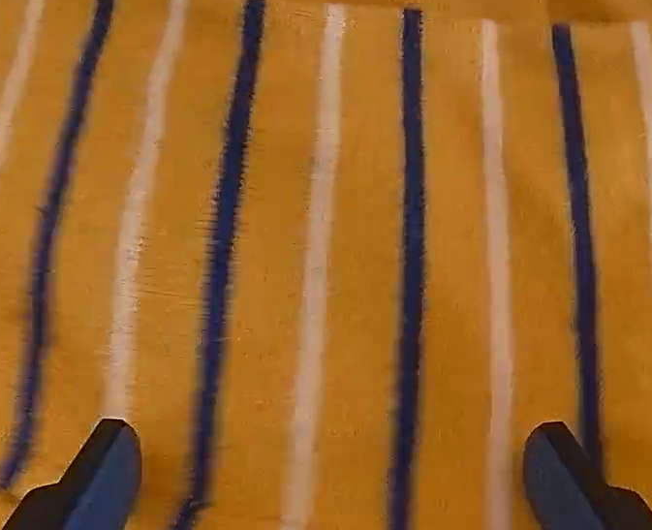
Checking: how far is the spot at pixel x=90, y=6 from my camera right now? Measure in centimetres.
It's 14.8 cm away.
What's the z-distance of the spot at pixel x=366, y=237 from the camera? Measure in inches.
Close to 5.2 in.
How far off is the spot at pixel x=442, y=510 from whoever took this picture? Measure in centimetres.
The camera is 11.2 cm from the spot at pixel x=442, y=510.
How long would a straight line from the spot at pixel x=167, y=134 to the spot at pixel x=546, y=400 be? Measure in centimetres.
Close to 10.7 cm.
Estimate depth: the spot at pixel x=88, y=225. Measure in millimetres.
133 mm.
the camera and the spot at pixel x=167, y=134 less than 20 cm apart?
yep
